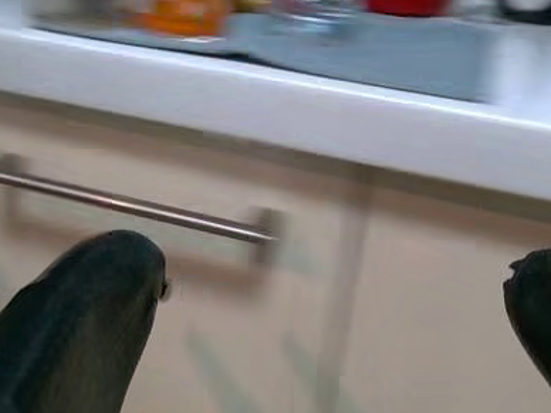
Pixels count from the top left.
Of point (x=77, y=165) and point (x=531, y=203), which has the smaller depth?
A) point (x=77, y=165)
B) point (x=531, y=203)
B) point (x=531, y=203)
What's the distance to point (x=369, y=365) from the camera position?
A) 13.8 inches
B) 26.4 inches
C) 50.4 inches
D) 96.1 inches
A) 13.8 inches
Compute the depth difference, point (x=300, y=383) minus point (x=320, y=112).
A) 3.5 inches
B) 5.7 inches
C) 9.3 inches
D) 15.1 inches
A) 3.5 inches
